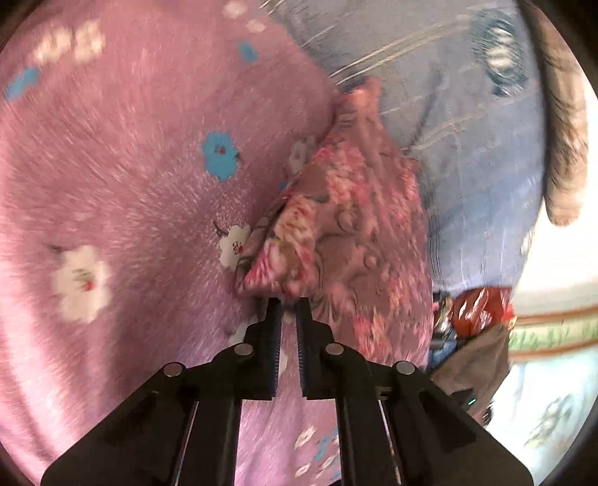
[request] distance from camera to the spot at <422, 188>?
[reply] It's about 12.9 in away.
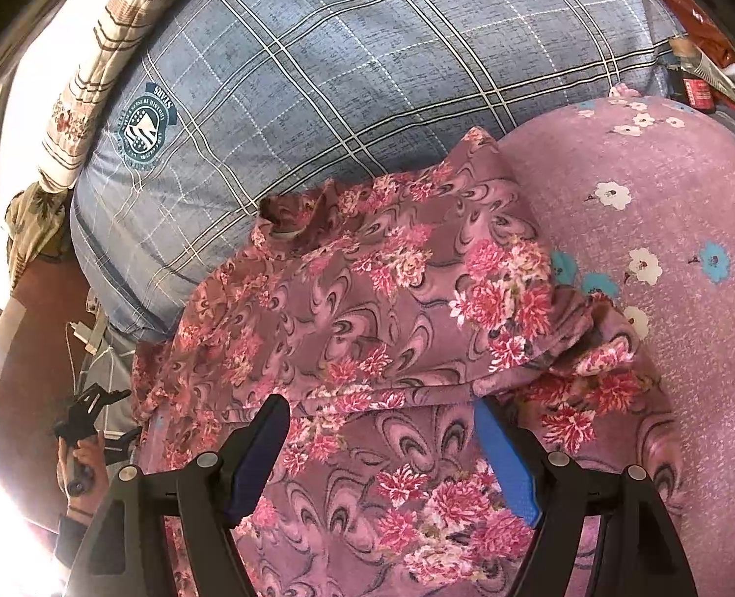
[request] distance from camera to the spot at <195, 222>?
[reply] It's about 14.4 in away.
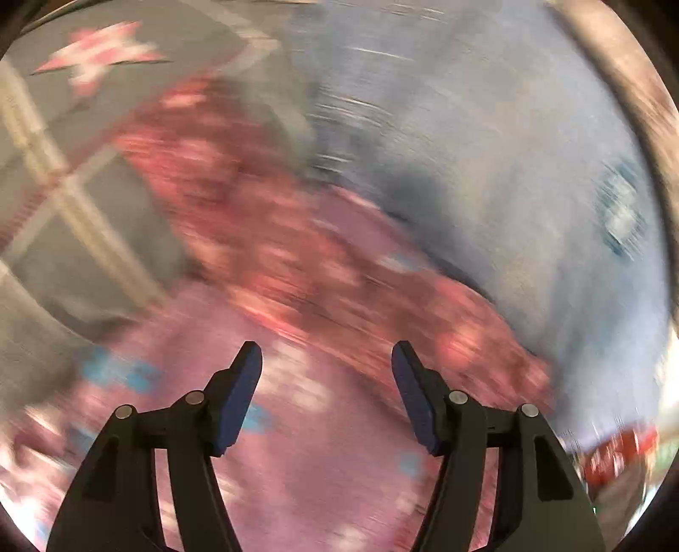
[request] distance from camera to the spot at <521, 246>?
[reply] It's about 9.2 in away.
